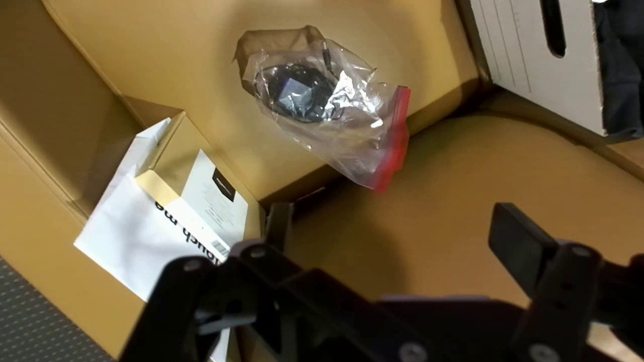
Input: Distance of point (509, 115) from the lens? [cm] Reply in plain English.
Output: Looking through the camera, point (509, 115) is about 64.0 cm away.
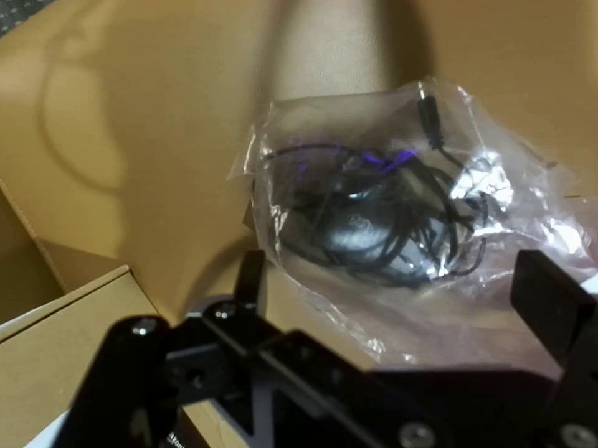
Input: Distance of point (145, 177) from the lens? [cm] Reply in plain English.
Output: Looking through the camera, point (145, 177) is about 36.2 cm away.
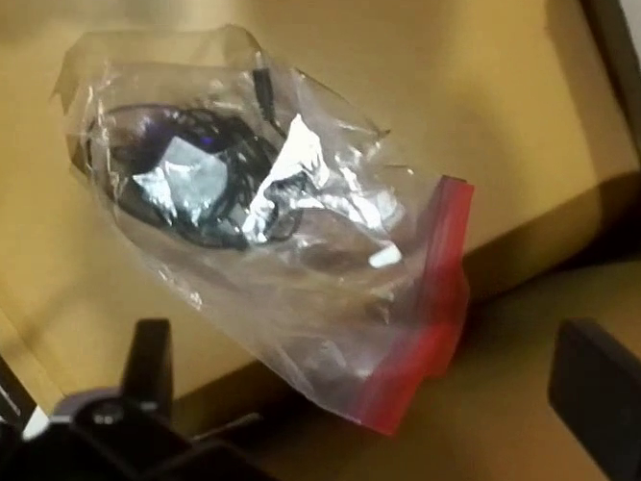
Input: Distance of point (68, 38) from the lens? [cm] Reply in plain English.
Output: Looking through the camera, point (68, 38) is about 46.6 cm away.
